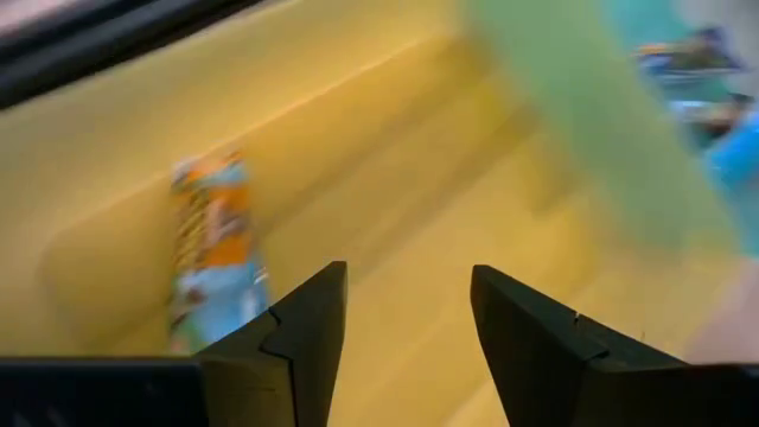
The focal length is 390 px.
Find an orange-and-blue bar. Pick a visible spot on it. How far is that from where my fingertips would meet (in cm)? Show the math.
Where the fingertips would meet: pixel (417, 283), depth ≈ 11.0 cm
Orange-and-blue bar: pixel (214, 256), depth ≈ 14.8 cm
Forward = object depth − fingertip depth = 14.8 − 11.0 = 3.8 cm
Right of the fingertips ≈ -7.5 cm
Down from the fingertips ≈ -0.3 cm
Distance = √(forward² + right² + down²) = √(3.8² + (-7.5)² + (-0.3)²) = 8.4 cm
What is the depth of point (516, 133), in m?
0.231
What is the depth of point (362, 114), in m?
0.204
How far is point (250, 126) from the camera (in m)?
0.186
